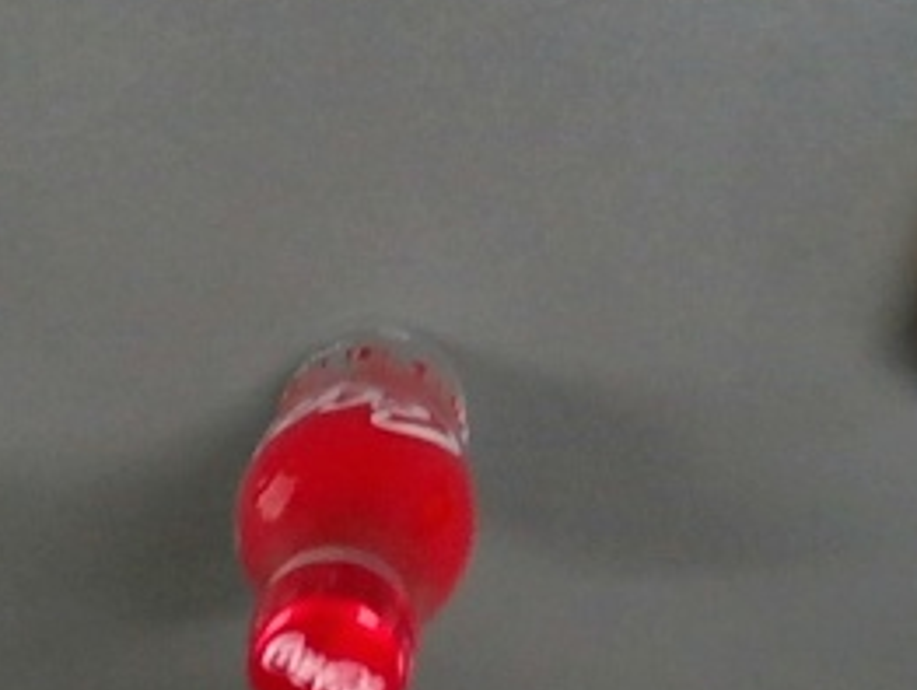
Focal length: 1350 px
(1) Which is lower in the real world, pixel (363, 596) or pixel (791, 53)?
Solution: Pixel (791, 53).
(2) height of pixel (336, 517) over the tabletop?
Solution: Approximately 14.1 centimeters.
